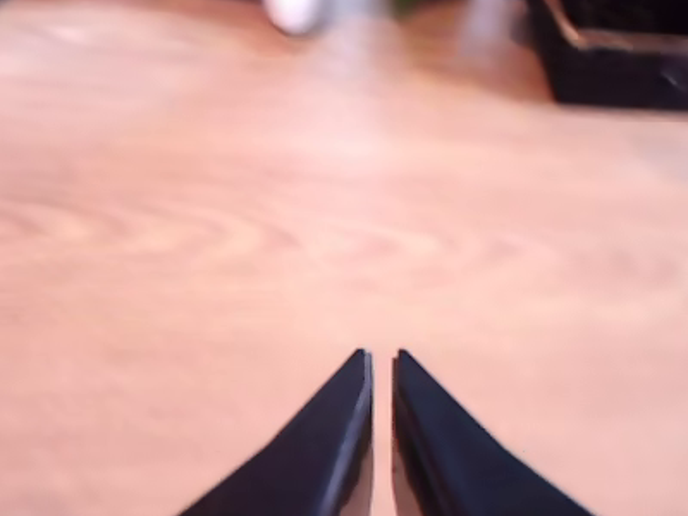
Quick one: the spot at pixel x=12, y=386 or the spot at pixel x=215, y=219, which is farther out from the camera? The spot at pixel x=215, y=219.
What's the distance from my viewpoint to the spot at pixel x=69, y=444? 9.5 inches.
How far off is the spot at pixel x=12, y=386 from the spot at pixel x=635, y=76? 11.3 inches.
